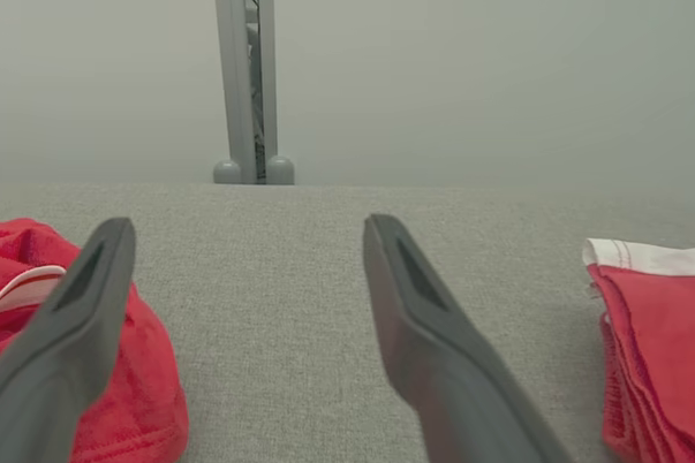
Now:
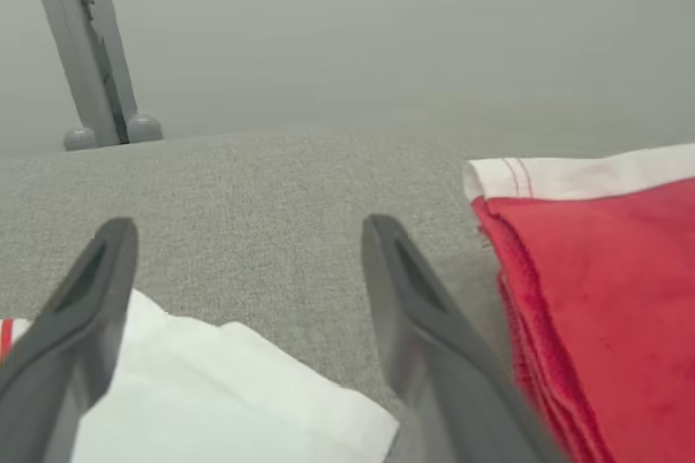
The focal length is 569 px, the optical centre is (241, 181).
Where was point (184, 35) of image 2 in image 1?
[329, 97]
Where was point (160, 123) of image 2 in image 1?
[294, 165]
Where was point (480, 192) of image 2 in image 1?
[594, 260]
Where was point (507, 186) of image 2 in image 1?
[614, 259]
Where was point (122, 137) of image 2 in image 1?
[260, 172]
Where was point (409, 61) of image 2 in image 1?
[523, 141]
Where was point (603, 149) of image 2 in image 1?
[691, 243]
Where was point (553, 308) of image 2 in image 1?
[639, 336]
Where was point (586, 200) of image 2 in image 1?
[668, 276]
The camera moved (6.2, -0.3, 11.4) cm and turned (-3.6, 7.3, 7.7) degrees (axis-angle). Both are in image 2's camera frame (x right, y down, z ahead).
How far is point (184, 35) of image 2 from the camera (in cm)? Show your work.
Match in image 1: (329, 97)
Lens distortion: small
Corrected for the turn = (329, 97) rotated by (3.6, -7.3, -7.7) degrees = (242, 55)
Parallax in x = 242 - 184 = 58 px
Pixels from centre = 242 - 241 = 1 px
Depth = (focal length × move right - pixels from centre × move ahead) / parallax = (569 × 6.2 - 1 × 11.4) / 58 = (3527.8 - 11.4) / 58 = 3516.4 / 58 = 60.6 cm
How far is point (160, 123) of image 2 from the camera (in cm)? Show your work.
Match in image 1: (294, 165)
Lens distortion: small
Corrected for the turn = (294, 165) rotated by (3.6, -7.3, -7.7) degrees = (217, 127)
Parallax in x = 217 - 160 = 57 px
Pixels from centre = 217 - 241 = -24 px
Depth = (focal length × move right - pixels from centre × move ahead) / parallax = (569 × 6.2 - (-24) × 11.4) / 57 = (3527.8 - (-273.6)) / 57 = 3801.4 / 57 = 66.7 cm
